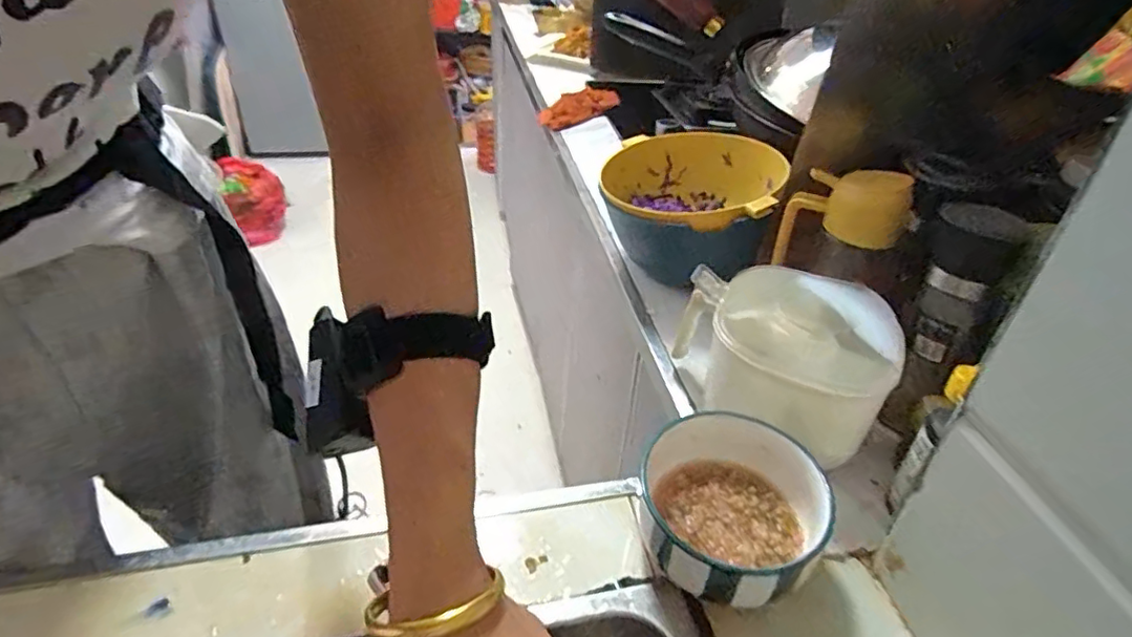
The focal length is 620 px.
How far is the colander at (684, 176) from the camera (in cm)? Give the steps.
Opposite edges: (602, 168), (782, 191)
True span ~ 20.0 cm
Span in pixels = sqrt((782 - 602)**2 + (191 - 168)**2) = 181 px
Distance = focal length * true span / span in pixels = 620 * 20.0 / 181 = 68.5 cm
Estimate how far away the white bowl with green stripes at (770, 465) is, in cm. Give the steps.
Opposite edges: (638, 509), (836, 510)
True span ~ 12.8 cm
Span in pixels = sqrt((836 - 638)**2 + (510 - 509)**2) = 198 px
Distance = focal length * true span / span in pixels = 620 * 12.8 / 198 = 40.1 cm
